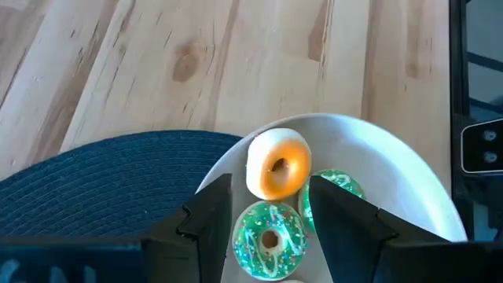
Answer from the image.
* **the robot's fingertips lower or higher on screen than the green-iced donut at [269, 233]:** higher
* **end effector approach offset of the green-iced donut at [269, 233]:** 4.4 centimetres
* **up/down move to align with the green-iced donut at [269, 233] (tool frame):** 5.9 centimetres down
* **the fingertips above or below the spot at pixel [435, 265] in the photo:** above
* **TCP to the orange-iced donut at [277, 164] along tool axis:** 6.1 centimetres
